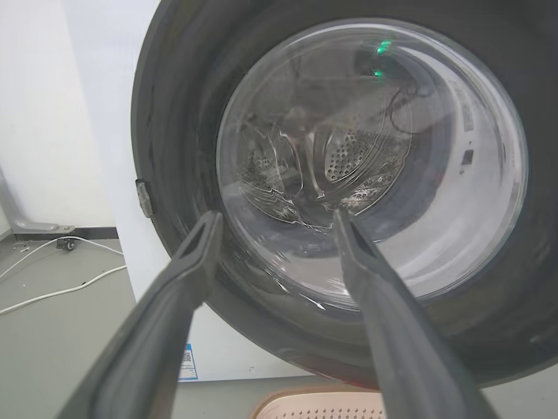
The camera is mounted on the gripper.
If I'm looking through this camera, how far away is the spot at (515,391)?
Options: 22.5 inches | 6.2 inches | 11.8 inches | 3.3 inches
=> 22.5 inches
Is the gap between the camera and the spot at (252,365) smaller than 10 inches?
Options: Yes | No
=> No
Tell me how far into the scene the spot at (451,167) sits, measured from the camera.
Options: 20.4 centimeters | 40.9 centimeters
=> 40.9 centimeters
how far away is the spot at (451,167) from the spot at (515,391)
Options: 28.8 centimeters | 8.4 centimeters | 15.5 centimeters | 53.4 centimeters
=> 53.4 centimeters
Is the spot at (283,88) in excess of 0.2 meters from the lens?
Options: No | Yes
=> Yes
